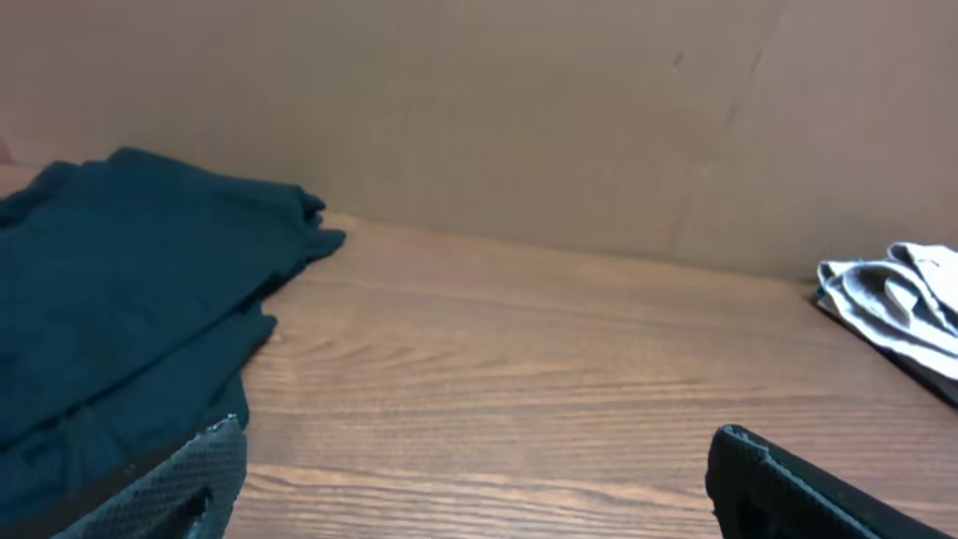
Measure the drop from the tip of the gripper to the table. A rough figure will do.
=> The tips are 18 cm up.
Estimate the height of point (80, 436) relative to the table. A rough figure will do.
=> Its height is 3 cm.
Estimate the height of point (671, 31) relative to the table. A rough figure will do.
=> It's 28 cm up.
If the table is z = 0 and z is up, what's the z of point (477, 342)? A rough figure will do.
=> It's 0 cm up.
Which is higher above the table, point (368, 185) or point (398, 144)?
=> It's point (398, 144).
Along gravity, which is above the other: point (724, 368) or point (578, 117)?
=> It's point (578, 117).
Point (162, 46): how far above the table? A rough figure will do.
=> It's 16 cm up.
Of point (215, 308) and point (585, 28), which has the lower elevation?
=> Point (215, 308) is lower.
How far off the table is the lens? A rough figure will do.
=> It's 25 cm up.
